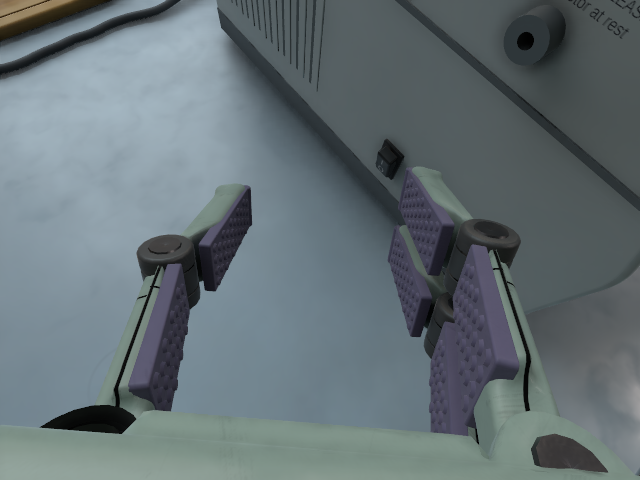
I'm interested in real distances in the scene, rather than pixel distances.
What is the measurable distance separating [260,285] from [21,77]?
298mm

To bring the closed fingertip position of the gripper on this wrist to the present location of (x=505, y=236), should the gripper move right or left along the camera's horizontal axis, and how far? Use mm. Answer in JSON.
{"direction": "right", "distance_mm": 46}

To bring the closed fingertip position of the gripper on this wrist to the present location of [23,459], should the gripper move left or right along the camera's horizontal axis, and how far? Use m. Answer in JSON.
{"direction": "left", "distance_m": 0.030}

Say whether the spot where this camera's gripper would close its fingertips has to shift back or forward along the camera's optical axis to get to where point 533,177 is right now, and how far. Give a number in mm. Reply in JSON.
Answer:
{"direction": "forward", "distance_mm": 24}

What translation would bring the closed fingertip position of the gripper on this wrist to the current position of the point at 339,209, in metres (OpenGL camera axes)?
(0.016, 0.022, -0.155)

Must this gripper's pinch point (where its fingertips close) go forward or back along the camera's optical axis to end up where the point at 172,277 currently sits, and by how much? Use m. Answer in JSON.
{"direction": "back", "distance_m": 0.045}

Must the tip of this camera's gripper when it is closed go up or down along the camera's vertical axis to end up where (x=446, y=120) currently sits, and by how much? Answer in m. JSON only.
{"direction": "up", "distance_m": 0.058}

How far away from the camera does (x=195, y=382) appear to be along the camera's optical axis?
22.9 centimetres

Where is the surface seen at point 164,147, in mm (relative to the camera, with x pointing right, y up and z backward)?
(-135, 81, -294)

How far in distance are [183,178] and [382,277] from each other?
0.184 m

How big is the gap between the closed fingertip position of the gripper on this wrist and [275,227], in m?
0.149

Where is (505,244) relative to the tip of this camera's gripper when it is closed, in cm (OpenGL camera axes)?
(4.4, -0.5, 4.8)

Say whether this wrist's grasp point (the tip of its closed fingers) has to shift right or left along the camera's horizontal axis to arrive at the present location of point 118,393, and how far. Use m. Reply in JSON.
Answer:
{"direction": "left", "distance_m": 0.036}

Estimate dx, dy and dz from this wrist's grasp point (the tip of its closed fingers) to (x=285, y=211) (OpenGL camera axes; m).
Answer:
(-0.030, 0.020, -0.150)

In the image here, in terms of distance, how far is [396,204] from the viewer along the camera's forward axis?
0.261 m

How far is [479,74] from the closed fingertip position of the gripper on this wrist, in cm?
9.8

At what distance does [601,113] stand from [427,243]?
8.1 centimetres

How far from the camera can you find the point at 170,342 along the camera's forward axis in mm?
74

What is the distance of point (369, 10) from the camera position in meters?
0.176

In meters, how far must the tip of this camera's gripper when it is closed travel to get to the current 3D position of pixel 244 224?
0.032
